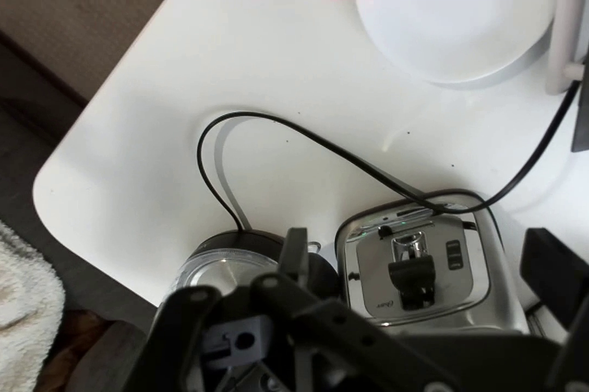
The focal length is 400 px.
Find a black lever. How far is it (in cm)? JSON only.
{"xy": [412, 278], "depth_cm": 32.8}
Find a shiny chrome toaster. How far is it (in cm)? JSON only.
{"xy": [503, 283], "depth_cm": 32.7}
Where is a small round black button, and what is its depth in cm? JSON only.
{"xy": [385, 232], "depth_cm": 40.9}
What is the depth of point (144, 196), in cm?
47.3
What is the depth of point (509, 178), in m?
0.43
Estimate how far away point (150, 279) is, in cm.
54.1
